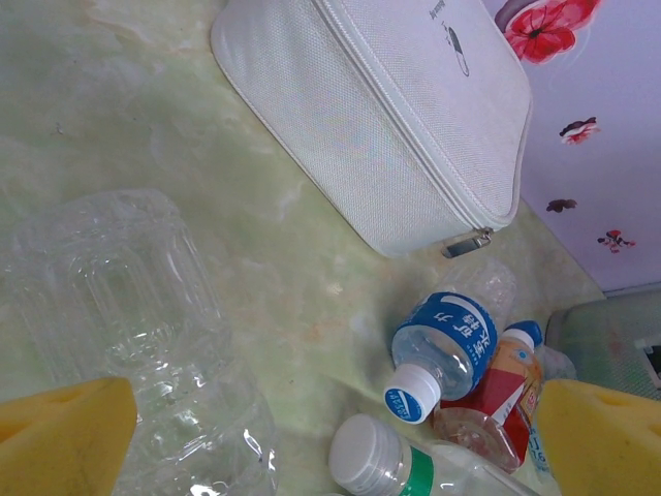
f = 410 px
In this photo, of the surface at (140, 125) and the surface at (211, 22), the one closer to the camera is the surface at (140, 125).
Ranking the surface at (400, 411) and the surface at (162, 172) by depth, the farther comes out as the surface at (400, 411).
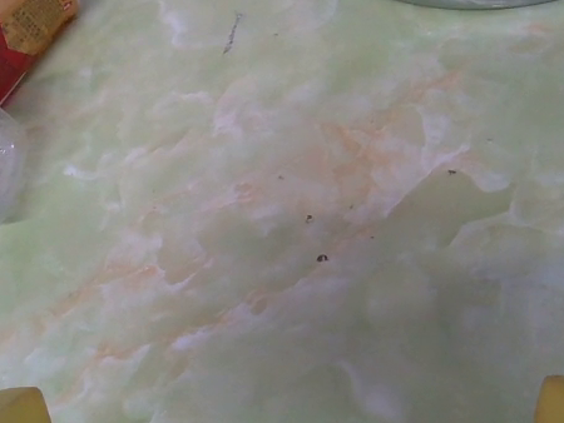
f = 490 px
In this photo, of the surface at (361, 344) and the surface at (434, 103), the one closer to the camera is the surface at (361, 344).
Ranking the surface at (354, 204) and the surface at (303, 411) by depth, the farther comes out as the surface at (354, 204).
